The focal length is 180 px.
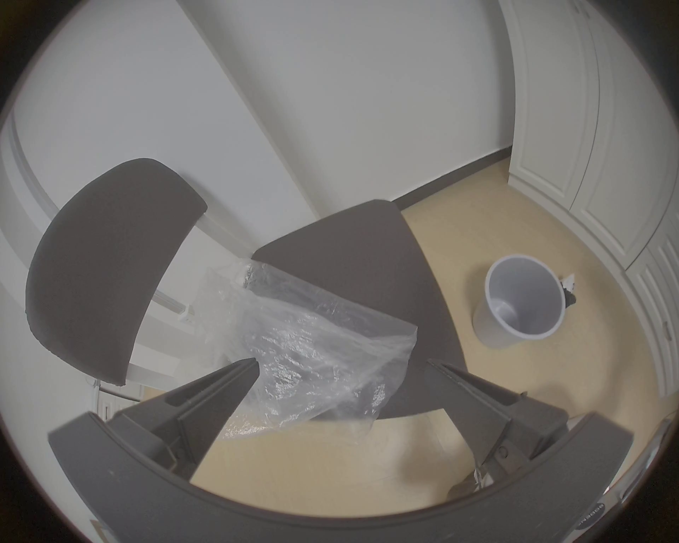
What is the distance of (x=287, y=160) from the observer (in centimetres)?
60.8

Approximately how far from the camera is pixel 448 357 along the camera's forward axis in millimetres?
181

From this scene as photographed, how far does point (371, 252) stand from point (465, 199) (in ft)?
2.934

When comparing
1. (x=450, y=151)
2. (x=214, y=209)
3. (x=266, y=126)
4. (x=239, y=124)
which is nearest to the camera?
(x=239, y=124)

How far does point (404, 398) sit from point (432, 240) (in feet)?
2.500

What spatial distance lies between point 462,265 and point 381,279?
59.0 centimetres

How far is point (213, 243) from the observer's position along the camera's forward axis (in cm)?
40.9

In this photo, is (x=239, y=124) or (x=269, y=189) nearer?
(x=239, y=124)

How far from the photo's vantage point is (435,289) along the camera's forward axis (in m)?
0.233

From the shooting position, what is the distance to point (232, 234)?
1.446 feet

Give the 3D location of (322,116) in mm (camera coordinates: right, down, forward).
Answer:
(-59, -549, 526)

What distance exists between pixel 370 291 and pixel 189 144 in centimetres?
47.1

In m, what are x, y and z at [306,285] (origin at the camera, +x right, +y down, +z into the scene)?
(-0.057, 0.024, 0.317)

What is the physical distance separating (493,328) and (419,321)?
33.9cm

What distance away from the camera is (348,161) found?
26.82 inches

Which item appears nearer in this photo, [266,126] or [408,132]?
[266,126]

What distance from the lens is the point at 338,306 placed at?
0.887ft

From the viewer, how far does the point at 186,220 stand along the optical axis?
29.3cm

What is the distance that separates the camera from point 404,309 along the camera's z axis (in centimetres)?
23.3

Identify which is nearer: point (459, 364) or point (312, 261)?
point (459, 364)

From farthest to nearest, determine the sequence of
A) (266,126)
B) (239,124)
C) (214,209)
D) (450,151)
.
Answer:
(450,151) > (266,126) > (214,209) > (239,124)

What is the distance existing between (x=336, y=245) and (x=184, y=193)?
34.0cm

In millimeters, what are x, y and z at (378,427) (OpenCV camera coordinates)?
(127, 505, 476)
